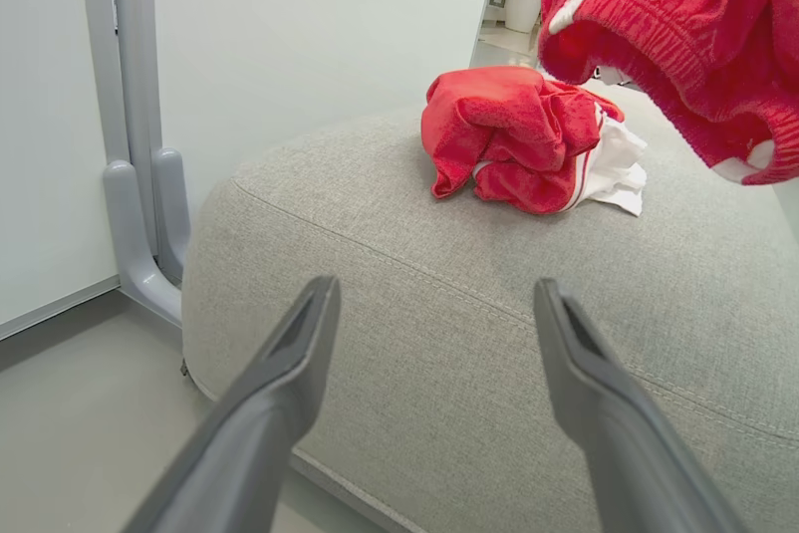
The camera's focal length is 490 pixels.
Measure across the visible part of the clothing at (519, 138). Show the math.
True size ≈ 18.4 cm
Edge pixels: (421, 122), (637, 158)
Size in pixels = √((637 − 421)² + (158 − 122)²) = 219 px
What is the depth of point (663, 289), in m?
0.337
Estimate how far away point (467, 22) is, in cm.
122.8
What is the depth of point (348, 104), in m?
0.936
